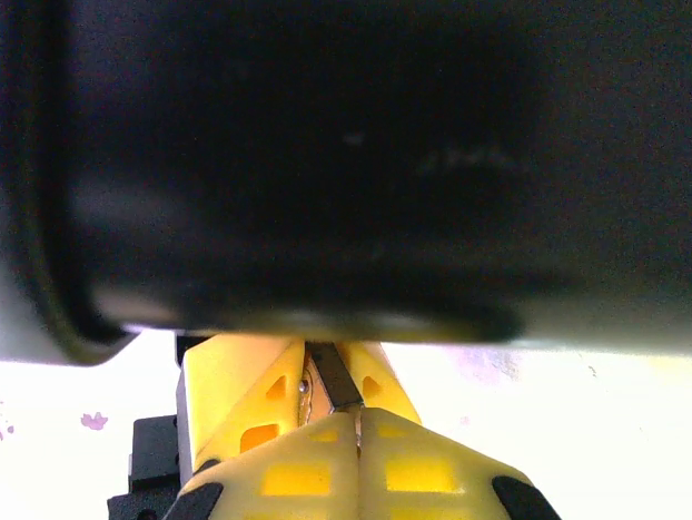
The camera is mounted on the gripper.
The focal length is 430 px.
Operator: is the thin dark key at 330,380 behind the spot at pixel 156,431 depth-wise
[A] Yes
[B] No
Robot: [B]
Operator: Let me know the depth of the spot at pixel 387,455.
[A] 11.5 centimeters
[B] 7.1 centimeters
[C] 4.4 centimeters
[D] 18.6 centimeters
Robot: [B]
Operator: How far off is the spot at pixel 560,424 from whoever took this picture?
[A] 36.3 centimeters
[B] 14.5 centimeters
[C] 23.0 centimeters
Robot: [B]
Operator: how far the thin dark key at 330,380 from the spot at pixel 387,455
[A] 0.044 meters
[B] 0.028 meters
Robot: [B]
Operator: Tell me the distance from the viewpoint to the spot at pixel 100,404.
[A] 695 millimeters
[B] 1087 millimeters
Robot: [A]
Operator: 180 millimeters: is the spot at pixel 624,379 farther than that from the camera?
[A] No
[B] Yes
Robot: [A]
